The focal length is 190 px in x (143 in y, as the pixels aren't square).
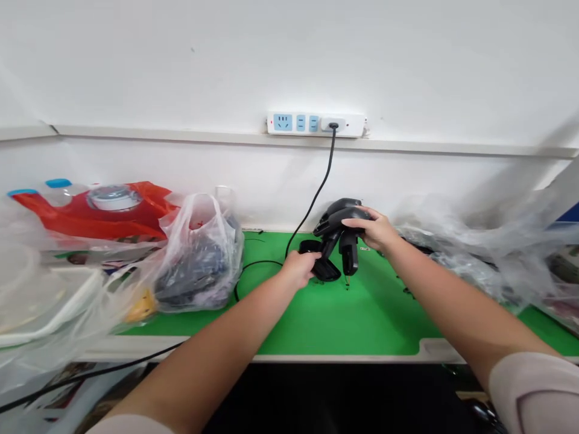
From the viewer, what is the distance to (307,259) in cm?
37.3

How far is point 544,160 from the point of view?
1.239 ft

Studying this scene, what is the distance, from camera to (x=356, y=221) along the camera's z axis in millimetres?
362

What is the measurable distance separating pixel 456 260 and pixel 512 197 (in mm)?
273

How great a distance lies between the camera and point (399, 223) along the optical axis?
508mm

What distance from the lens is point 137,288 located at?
314 millimetres

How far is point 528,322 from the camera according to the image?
1.065 ft

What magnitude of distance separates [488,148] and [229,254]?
0.645 metres

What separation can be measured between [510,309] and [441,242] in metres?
0.201

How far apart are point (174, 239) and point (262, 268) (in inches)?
7.95

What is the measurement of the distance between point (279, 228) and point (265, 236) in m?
0.053

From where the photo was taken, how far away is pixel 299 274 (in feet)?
1.140

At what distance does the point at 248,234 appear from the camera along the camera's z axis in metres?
0.592

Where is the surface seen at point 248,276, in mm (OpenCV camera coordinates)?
(-88, 178, 439)

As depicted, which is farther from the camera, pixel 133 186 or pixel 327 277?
pixel 133 186

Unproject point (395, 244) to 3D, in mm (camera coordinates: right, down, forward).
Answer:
(197, 68, 330)

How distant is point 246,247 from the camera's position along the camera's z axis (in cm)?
53.5

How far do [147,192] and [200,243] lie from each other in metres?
0.171

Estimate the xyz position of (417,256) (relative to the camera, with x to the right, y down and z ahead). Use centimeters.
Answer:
(21.9, 8.9, 29.9)
